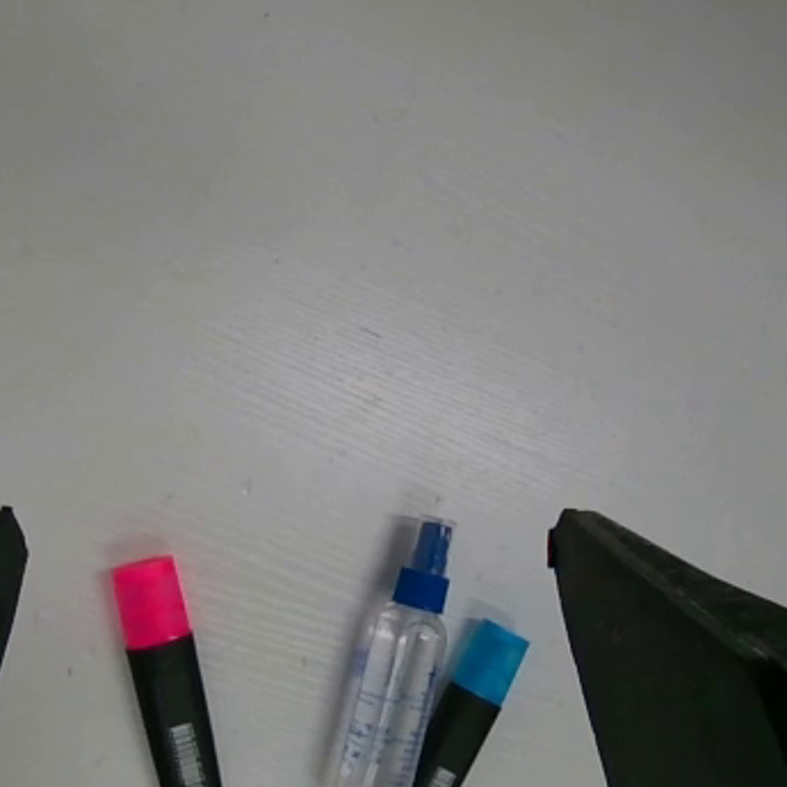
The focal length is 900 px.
1. Which direction and how far sideways to align the fingertips with the blue-capped marker at pixel 464,726 in meters? Number only. Count right as positive.
0.069
2. Which direction and how far sideways to align the fingertips with the pink-capped marker at pixel 167,694 in meters? Number only. Count right as positive.
-0.056
3. Going 0.03 metres along the direction the fingers point: short of the pink-capped marker at pixel 167,694 still? Write 1 for yes and 0 for no.
1
